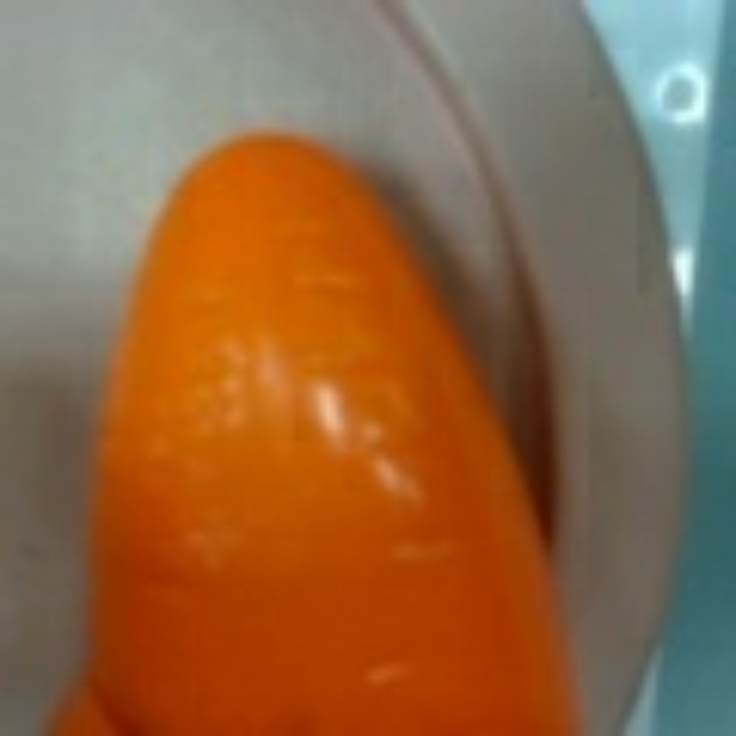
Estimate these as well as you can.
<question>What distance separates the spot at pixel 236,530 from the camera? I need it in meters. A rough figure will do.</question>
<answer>0.05 meters</answer>
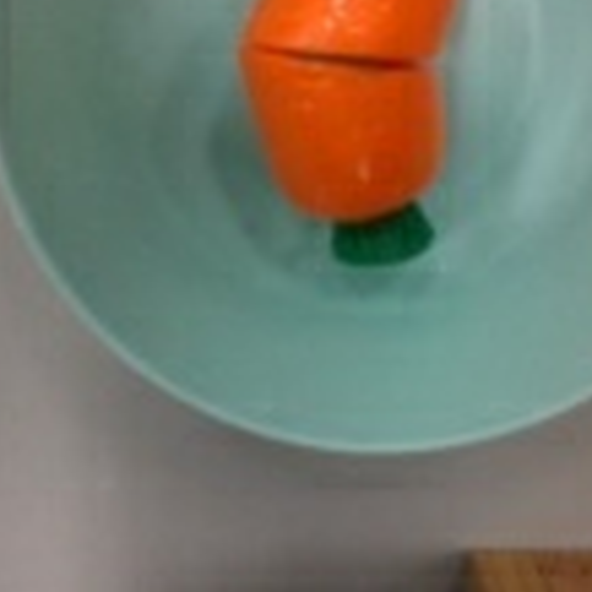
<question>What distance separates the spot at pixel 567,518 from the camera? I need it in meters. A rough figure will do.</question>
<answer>0.22 meters</answer>
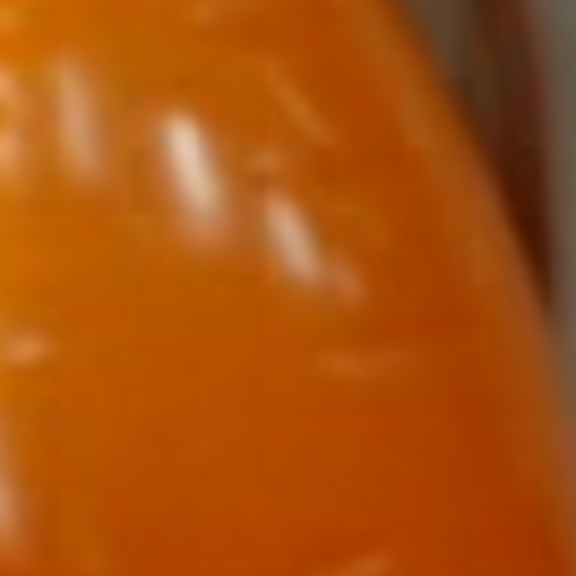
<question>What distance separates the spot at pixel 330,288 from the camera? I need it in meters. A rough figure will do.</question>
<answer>0.04 meters</answer>
